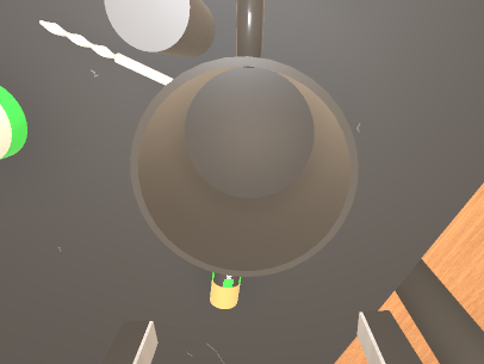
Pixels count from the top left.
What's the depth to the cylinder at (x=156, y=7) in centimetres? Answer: 12.7
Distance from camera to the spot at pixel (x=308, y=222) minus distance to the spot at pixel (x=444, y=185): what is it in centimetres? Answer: -6.3
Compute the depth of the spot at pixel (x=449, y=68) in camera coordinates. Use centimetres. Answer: 20.0
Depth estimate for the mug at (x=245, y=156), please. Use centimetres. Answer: 21.8
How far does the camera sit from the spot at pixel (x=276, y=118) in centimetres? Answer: 20.9
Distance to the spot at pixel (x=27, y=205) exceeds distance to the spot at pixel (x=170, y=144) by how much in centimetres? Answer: 6.1
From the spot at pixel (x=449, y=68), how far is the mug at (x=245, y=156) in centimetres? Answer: 13.2
